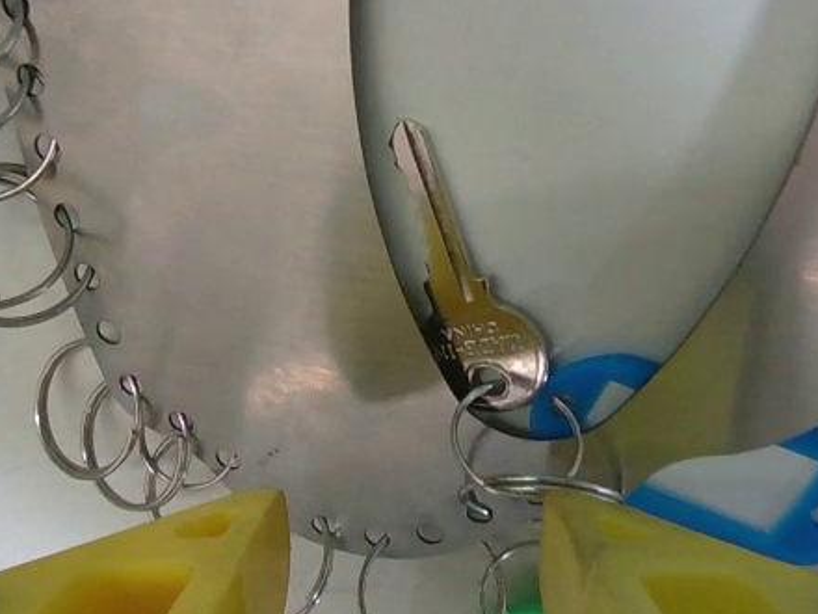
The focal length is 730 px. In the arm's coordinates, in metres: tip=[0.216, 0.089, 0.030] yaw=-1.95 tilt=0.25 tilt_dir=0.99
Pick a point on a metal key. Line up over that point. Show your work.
Metal key: at (456, 274)
Where the gripper would land: (442, 448)
Gap right in the picture ≈ 0.002 m
Gap up in the picture ≈ 0.029 m
Picture right, in the arm's axes = (cos(yaw), sin(yaw)) = (cos(-1.95), sin(-1.95)) = (-0.370, -0.929)
Picture up, in the arm's axes = (-sin(yaw), cos(yaw)) = (0.929, -0.370)
Move = gap right × picture right + gap up × picture up = 0.002 × (-0.370, -0.929) + 0.029 × (0.929, -0.370) = (0.026, -0.013) m
New position = tip + move = (0.216, 0.089) + (0.026, -0.013) = (0.242, 0.076) m
Distance to move = √(0.026² + (-0.013)²) = 0.029 m
Already lined up (within 0.02 m)? 0.029 ≥ 0.02, so no
